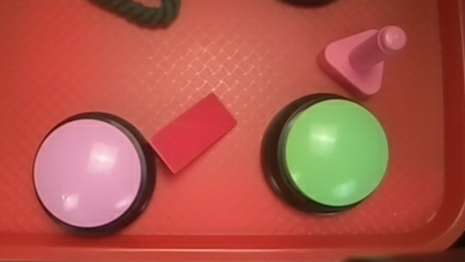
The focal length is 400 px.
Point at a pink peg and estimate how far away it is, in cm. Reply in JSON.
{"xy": [362, 59], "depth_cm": 26.3}
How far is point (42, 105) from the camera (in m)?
0.286
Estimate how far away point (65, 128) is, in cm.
24.8
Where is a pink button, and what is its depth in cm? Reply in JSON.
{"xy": [91, 174], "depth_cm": 24.6}
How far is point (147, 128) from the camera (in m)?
0.287
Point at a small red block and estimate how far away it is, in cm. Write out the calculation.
Pixel: (191, 133)
Edge pixels: (179, 116), (206, 149)
Apparent size = sqrt((206 - 179)^2 + (149 - 116)^2) = 43 px
Actual size ≈ 3.0 cm
Depth = focal length * actual size / apparent size = 400 * 3.0 / 43 = 27.9 cm
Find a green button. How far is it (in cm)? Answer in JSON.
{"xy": [335, 154], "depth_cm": 25.7}
